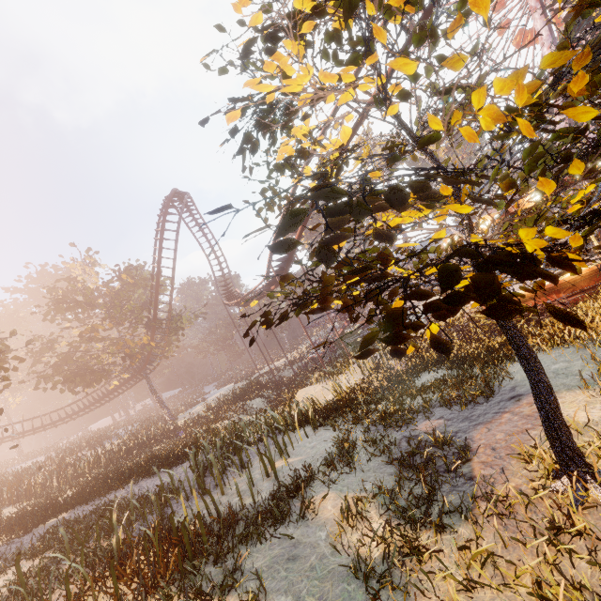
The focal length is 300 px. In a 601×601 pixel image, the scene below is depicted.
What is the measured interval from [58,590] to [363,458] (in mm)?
6835

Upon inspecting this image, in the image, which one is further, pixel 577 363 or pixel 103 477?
pixel 103 477

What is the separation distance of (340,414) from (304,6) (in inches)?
399

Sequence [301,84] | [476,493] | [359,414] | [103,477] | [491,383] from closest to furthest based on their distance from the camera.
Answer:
[301,84] → [476,493] → [491,383] → [359,414] → [103,477]

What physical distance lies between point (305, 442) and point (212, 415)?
51.2 ft

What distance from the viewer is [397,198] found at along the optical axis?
1.79 meters

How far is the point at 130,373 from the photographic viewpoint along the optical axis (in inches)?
1267

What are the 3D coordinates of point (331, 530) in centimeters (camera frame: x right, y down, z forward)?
(47, 354, 463)

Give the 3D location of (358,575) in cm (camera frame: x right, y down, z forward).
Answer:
(73, 347, 379)

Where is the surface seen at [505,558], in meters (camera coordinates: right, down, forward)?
(2.29, 2.88, 3.35)

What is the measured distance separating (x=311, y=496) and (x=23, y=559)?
9377mm

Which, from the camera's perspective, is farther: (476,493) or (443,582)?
(476,493)

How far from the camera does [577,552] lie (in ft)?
10.2

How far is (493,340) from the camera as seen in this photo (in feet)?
45.0

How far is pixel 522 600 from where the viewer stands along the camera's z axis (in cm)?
289

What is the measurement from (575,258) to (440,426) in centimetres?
543

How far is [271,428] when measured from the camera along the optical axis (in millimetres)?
8859

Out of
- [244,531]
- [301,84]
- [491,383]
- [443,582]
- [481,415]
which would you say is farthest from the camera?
[491,383]

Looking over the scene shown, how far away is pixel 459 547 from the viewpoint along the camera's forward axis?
11.3 ft

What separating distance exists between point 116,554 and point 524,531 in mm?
6874

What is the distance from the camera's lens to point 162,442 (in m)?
23.2

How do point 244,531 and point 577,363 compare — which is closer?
point 244,531

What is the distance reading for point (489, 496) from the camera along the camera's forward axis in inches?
169
